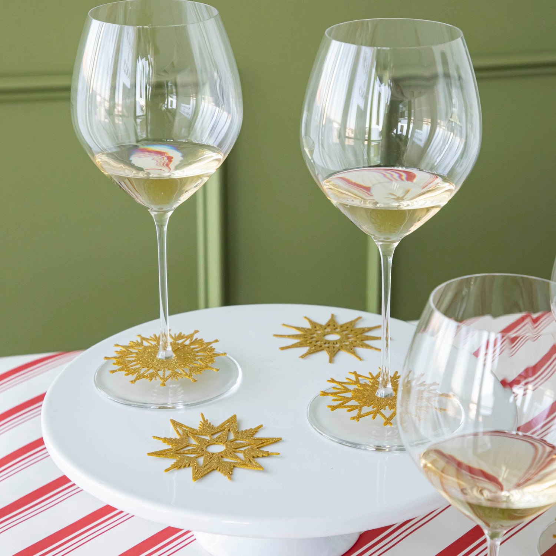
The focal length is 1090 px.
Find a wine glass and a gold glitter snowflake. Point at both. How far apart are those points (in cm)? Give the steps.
Wine glass: at (391, 142), depth: about 65.6 cm
Gold glitter snowflake: at (212, 436), depth: about 66.4 cm
Offset across the image: about 20.8 cm
Depth offset = 66.4 - 65.6 = 0.8 cm
Straight-line distance = sqrt(offset across the image^2 + depth offset^2) = sqrt(20.8^2 + 0.8^2) = 20.8 cm
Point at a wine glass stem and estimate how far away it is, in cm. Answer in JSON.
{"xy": [385, 316], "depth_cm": 68.4}
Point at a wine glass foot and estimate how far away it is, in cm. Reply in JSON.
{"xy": [171, 389], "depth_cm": 72.1}
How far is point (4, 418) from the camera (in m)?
0.837
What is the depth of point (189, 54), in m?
0.692
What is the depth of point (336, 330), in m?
0.820
